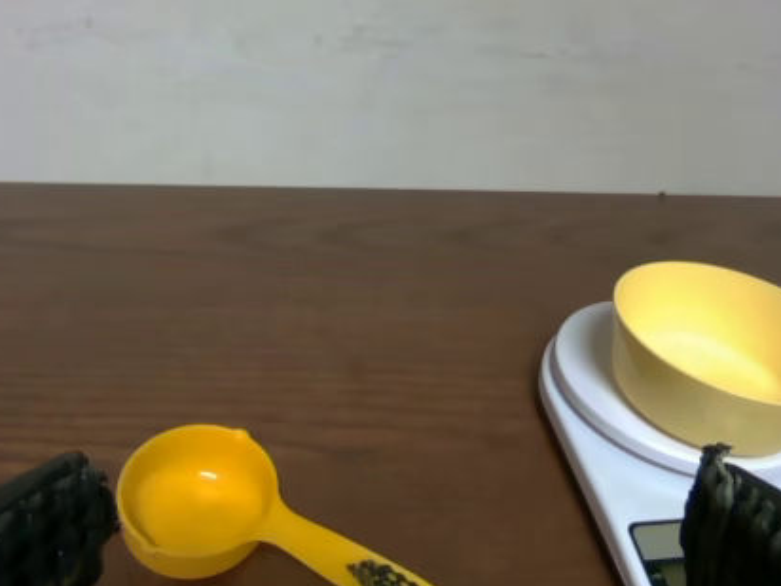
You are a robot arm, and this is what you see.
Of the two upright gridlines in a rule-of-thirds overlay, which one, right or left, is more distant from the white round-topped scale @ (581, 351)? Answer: Left
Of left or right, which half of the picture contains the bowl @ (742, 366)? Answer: Right
